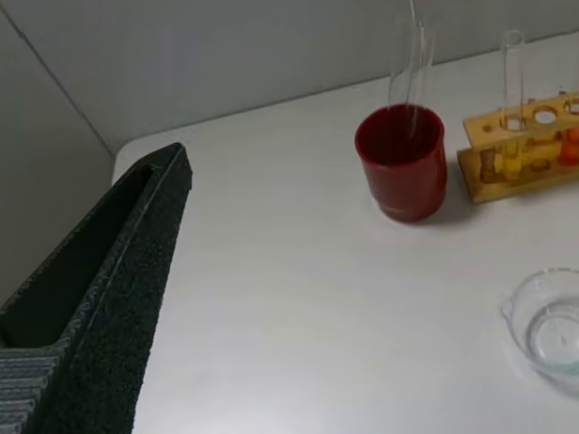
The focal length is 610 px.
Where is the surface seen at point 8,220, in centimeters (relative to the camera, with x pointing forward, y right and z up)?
(91.3, -38.8, -0.2)

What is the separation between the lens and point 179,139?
2.442 ft

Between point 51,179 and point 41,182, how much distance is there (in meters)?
0.01

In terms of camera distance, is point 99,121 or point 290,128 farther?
point 99,121

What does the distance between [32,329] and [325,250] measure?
0.51 meters

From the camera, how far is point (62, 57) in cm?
68.9

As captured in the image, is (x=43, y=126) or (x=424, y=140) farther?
(x=43, y=126)

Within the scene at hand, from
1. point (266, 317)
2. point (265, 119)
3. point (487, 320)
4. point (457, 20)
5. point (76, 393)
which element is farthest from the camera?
point (265, 119)

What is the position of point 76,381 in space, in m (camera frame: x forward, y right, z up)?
(0.082, -0.026, -0.021)

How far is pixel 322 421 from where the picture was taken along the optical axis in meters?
0.49

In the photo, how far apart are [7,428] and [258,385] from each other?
470 millimetres

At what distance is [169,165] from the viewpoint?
117 mm

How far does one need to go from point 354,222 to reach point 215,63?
258 millimetres

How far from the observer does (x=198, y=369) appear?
0.55 metres

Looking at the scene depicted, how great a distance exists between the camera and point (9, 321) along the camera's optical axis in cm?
8.5

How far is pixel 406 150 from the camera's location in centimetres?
59.6

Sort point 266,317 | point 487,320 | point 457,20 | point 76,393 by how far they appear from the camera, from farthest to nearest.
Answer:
point 457,20
point 266,317
point 487,320
point 76,393

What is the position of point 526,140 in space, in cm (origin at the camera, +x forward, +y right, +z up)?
(55.2, 22.7, 7.3)

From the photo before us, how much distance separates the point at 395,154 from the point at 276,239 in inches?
5.72

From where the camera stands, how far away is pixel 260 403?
20.34 inches

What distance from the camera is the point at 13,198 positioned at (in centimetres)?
87.5

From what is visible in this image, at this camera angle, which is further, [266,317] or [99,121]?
[99,121]

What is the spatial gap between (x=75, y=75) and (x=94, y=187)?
199mm
